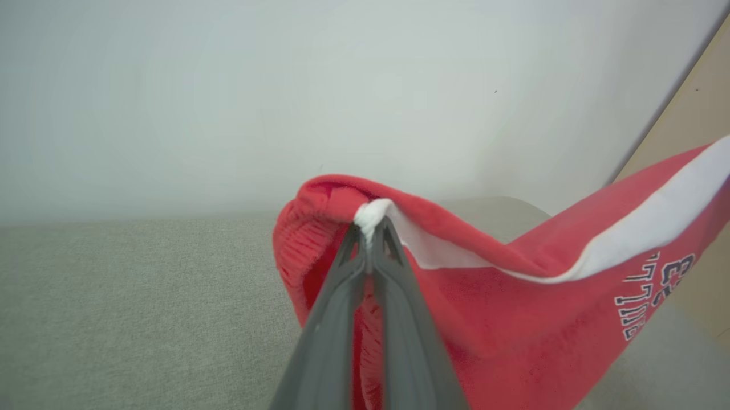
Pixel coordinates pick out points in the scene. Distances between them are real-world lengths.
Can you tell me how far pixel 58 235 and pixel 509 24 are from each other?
0.788m

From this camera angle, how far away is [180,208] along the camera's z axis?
0.487 metres

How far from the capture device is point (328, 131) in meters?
0.526

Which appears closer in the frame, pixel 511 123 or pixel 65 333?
pixel 65 333

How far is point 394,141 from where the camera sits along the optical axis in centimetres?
59.5

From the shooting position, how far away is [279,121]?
47.9 cm

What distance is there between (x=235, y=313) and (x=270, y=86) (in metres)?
0.361

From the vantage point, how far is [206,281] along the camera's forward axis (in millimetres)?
269

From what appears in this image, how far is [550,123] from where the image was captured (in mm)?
754

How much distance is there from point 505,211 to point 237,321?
587 mm

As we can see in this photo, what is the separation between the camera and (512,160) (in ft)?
2.558

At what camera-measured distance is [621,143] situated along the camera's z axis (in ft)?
3.192

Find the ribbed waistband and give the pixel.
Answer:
(297, 250)

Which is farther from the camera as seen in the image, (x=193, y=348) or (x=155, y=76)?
(x=155, y=76)

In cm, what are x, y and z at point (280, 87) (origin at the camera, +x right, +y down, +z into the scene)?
(-14.0, -21.5, 45.2)

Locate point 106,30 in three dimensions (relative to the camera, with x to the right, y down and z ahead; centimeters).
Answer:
(-33.1, -24.1, 33.0)

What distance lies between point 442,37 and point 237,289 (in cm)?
54.3

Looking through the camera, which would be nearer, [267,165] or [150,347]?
[150,347]
